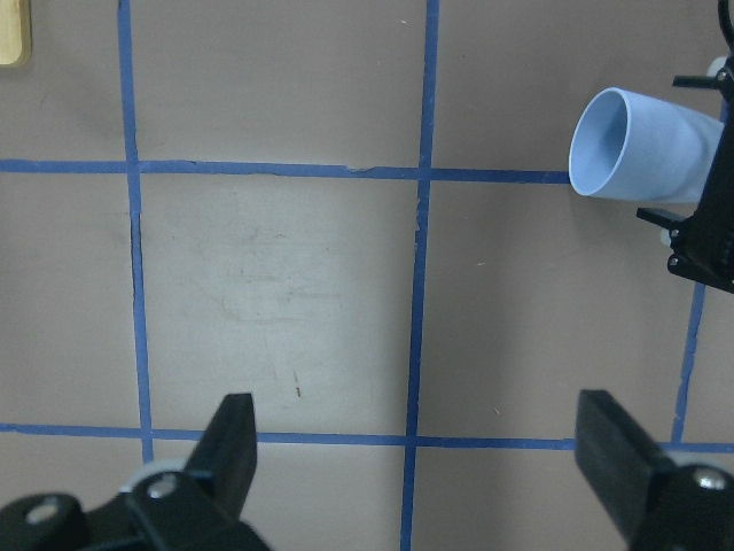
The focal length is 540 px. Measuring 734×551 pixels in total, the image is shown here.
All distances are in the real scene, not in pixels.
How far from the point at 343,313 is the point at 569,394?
21.2cm

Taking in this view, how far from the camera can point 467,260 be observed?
0.452 m

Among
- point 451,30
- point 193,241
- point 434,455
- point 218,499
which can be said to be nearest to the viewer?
point 218,499

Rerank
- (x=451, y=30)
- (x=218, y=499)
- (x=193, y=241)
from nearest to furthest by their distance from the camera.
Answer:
(x=218, y=499), (x=451, y=30), (x=193, y=241)

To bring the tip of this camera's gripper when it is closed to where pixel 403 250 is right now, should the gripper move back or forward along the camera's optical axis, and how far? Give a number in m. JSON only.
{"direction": "forward", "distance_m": 0.291}

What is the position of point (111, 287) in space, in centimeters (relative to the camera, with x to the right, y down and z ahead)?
(-22.5, 1.2, 45.7)

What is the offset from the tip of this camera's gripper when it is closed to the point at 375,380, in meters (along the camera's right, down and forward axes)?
(-0.012, 0.055, 0.313)

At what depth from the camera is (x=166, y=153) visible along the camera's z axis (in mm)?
435

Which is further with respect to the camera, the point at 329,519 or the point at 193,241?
the point at 329,519

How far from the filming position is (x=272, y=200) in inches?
17.41

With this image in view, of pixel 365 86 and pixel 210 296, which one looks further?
pixel 210 296

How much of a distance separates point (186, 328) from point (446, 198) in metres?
0.249

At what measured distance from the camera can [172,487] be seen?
0.099 m

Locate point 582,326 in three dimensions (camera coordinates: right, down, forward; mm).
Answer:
(177, 45, 463)

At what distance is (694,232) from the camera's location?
0.335 metres

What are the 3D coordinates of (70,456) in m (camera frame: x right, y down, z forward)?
(-0.279, 0.166, 0.487)

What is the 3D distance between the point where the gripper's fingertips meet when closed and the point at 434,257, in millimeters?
299

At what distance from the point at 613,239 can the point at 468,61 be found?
0.618 feet

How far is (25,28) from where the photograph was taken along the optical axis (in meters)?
0.414

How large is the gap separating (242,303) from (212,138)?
138mm

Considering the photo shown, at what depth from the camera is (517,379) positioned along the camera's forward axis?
1.549ft

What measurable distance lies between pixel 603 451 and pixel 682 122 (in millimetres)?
324

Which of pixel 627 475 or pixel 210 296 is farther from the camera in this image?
pixel 210 296

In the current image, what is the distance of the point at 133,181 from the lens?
43.9 cm

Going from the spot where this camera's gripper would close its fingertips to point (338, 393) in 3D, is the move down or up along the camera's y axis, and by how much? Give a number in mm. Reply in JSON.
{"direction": "down", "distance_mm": 67}

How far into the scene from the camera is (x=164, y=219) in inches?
17.54

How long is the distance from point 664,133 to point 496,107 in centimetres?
12.5
